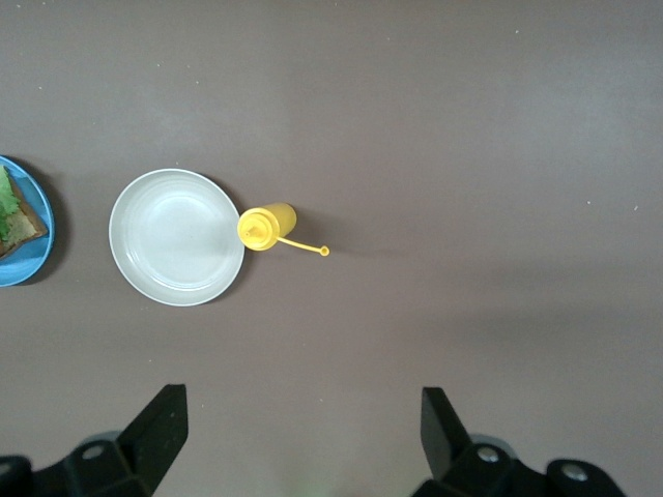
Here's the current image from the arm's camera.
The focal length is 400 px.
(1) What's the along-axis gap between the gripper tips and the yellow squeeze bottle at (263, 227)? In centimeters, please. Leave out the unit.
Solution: 27.7
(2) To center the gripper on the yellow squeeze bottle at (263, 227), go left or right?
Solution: left
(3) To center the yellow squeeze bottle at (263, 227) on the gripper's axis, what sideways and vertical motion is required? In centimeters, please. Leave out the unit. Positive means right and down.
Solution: (-6.2, -5.3)
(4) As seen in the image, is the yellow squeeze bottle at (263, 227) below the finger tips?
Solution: no
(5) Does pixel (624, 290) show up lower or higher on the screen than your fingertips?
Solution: higher
